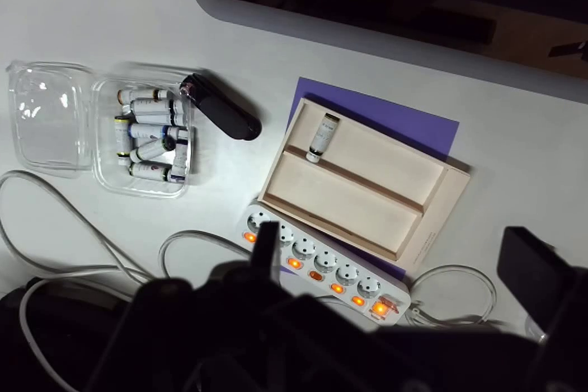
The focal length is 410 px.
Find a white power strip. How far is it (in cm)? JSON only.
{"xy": [324, 265], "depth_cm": 68.0}
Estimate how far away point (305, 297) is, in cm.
9.9
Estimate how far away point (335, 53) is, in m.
0.617
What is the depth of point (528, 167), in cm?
64.7
